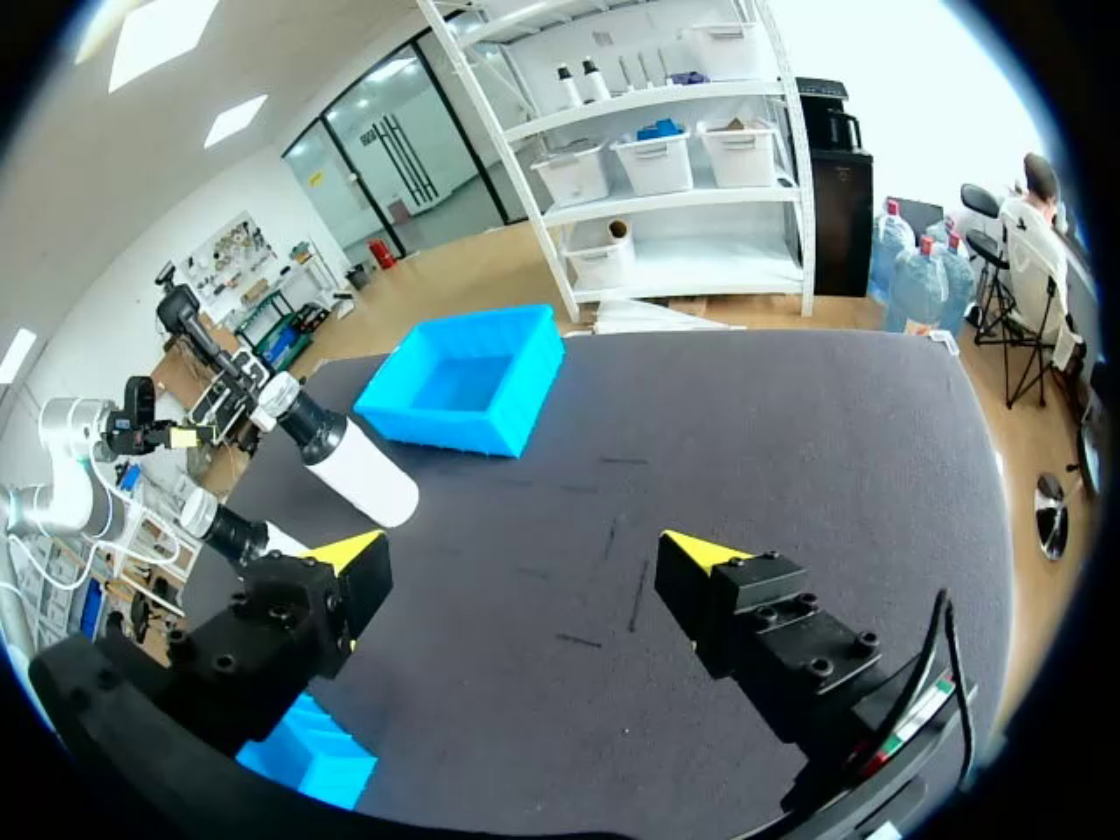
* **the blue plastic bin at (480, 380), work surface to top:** 7.2 centimetres
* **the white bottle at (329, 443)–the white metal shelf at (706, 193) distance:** 133.2 centimetres
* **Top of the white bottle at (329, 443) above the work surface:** 19.3 centimetres
